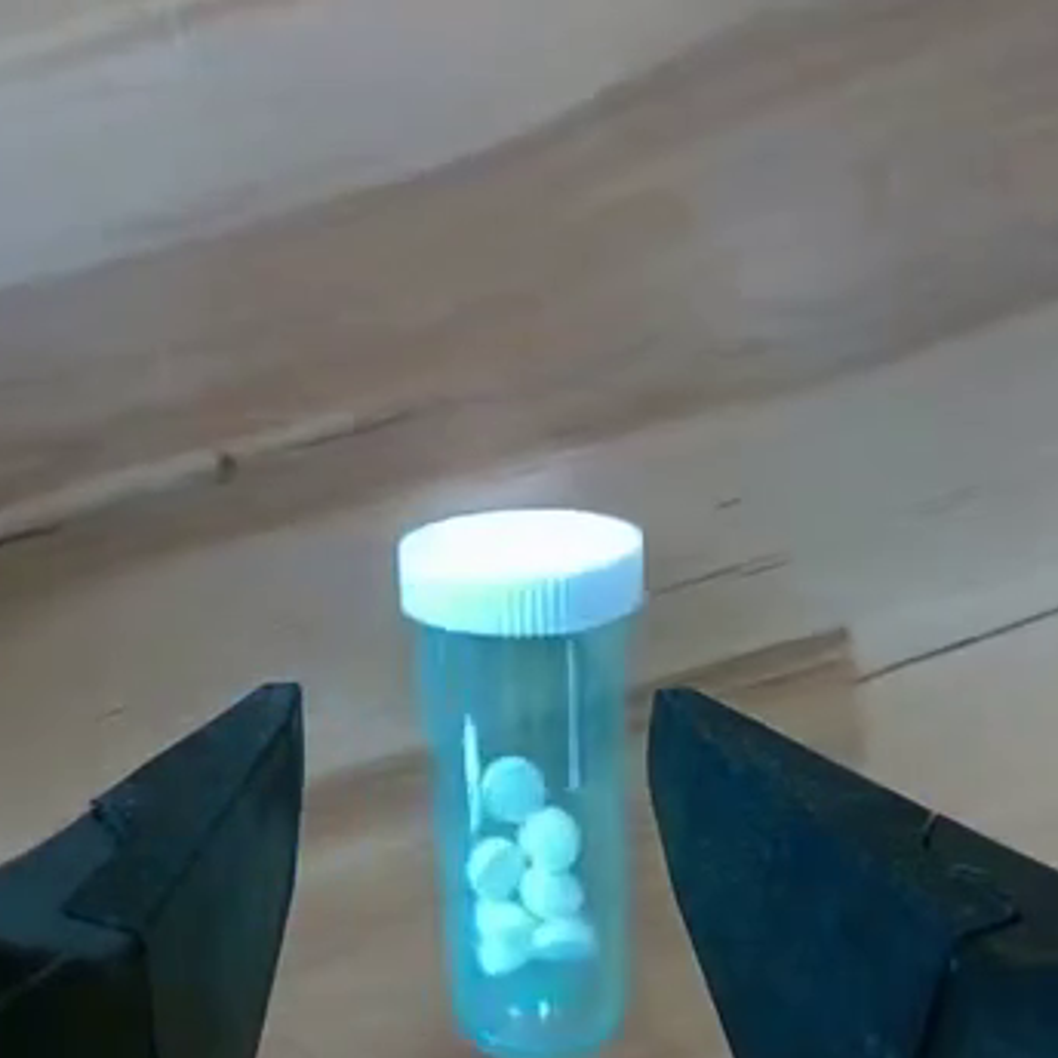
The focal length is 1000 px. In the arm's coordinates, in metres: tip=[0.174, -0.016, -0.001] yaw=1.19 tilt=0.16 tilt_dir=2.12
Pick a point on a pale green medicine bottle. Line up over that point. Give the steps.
Pale green medicine bottle: at (515, 579)
Spot straight below the gripper: (480, 704)
Gap right in the picture ≈ 0.003 m
Gap up in the picture ≈ 0.017 m
Picture right, in the arm's axes = (cos(yaw), sin(yaw)) = (cos(1.19), sin(1.19)) = (0.372, 0.928)
Picture up, in the arm's axes = (-sin(yaw), cos(yaw)) = (-0.928, 0.372)
Move = gap right × picture right + gap up × picture up = 0.003 × (0.372, 0.928) + 0.017 × (-0.928, 0.372) = (-0.015, 0.009) m
Target = tip + move = (0.174, -0.016) + (-0.015, 0.009) = (0.159, -0.007) m
Distance to move = √((-0.015)² + 0.009²) = 0.017 m
Already lined up (within 0.02 m)? 0.017 < 0.02, so yes
